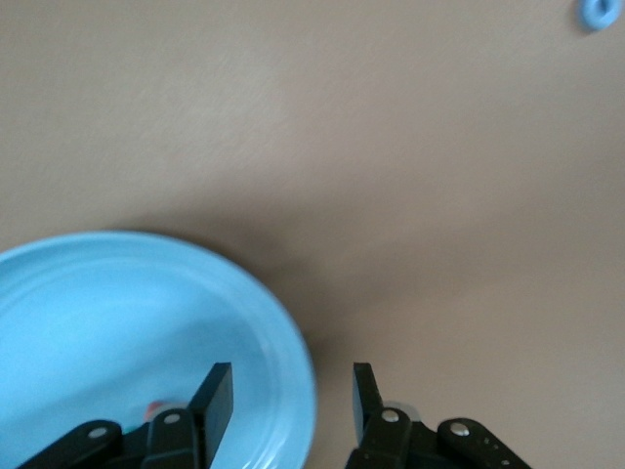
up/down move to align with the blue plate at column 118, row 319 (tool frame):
Up 0.7 inches.
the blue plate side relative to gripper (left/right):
Left.
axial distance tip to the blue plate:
1.3 inches.
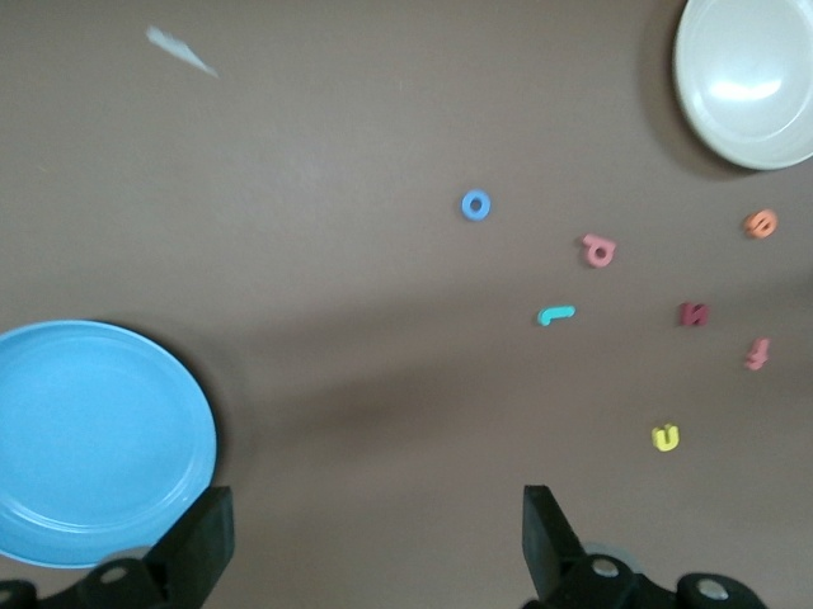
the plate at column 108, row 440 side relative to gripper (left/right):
Left.
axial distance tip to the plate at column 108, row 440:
8.8 inches.
